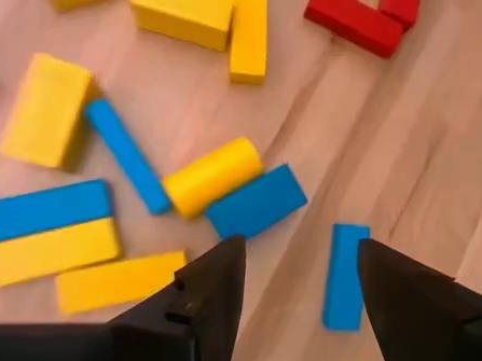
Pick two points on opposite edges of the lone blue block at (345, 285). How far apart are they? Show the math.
True span: about 7.6 cm
Edges: (339, 331), (353, 224)
Span in the image = sqrt((353 - 339)^2 + (331 - 224)^2) = 108 px
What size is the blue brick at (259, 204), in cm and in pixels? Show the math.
True span: about 6.1 cm
Edges: (216, 230), (298, 182)
Span in the image = sqrt((298 - 216)^2 + (230 - 182)^2) = 95 px
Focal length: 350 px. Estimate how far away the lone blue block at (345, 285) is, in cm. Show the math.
Distance from the camera = focal length * true span / span in the image = 350 * 7.6 / 108 = 24.6 cm
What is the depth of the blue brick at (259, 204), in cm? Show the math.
Distance from the camera = focal length * true span / span in the image = 350 * 6.1 / 95 = 22.5 cm
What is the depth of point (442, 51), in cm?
29.3
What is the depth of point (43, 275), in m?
0.206
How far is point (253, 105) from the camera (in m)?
0.254
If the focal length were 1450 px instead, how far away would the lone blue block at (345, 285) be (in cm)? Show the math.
Distance from the camera = focal length * true span / span in the image = 1450 * 7.6 / 108 = 102.0 cm
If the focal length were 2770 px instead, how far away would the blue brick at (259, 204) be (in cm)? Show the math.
Distance from the camera = focal length * true span / span in the image = 2770 * 6.1 / 95 = 177.9 cm
